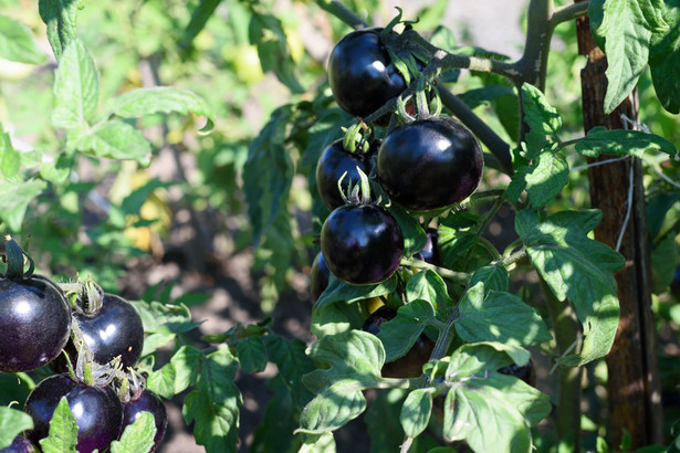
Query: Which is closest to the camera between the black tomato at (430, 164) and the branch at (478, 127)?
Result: the black tomato
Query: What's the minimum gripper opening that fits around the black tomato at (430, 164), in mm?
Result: 53 millimetres
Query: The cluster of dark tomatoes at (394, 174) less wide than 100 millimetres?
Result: yes
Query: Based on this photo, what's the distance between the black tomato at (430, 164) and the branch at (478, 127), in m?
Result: 0.133 metres
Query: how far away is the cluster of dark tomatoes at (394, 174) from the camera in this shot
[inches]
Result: 19.8 inches
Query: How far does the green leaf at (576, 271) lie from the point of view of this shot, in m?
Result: 0.506 metres
